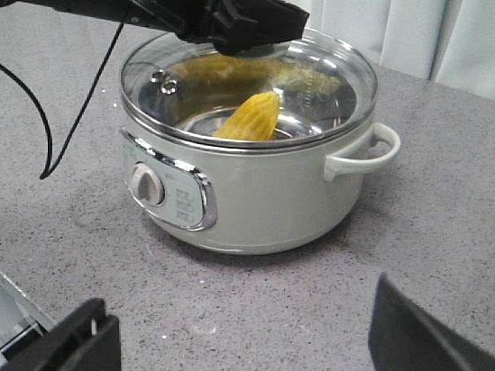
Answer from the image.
- With left and right reversed by mistake, which of the corn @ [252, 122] or the chrome knob would be picked as 'the one on the right'?
- The chrome knob
- To keep the chrome knob in the shot while discarding one half, right or left, which half goes?
- Right
- If a rail moved the gripper sideways until it reached the lid, would it carry the gripper right or left in the camera image?
- Left
- With a dark bar growing down from the image's top, would the chrome knob stay uncovered longer than the corn?
- Yes
